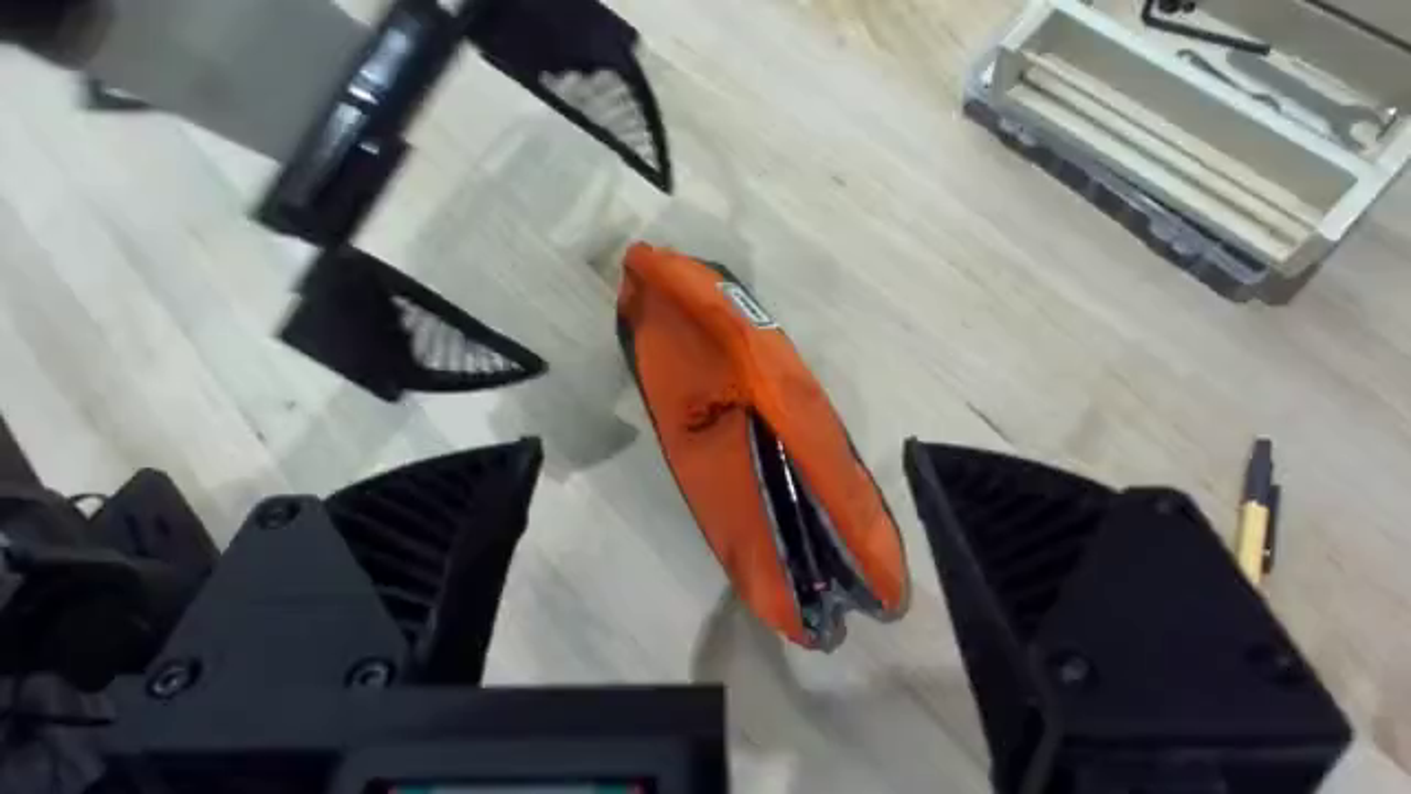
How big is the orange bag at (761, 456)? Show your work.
True size: about 21.2 cm
Opposite edges: (655, 249), (843, 614)
Size in the image = sqrt((843 - 655)^2 + (614 - 249)^2) = 411 px
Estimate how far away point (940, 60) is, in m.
0.52
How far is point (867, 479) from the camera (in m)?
0.39
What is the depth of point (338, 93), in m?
0.28
